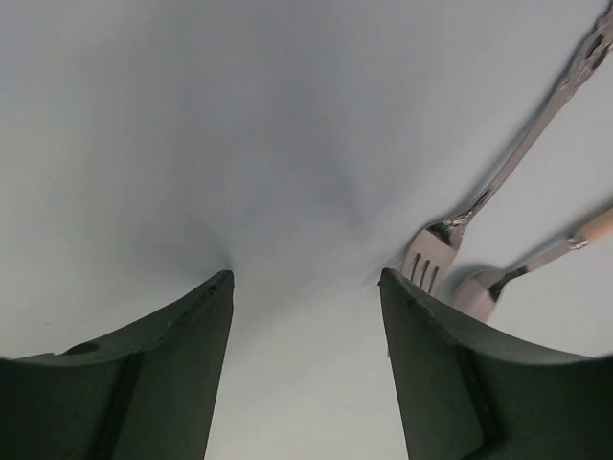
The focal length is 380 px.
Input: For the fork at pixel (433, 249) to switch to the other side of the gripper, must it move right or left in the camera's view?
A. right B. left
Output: B
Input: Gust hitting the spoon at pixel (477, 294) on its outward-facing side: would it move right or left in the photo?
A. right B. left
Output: B
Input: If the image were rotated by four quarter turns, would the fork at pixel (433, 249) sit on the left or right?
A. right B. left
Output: A
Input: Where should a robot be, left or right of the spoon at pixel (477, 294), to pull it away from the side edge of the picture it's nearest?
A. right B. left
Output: B
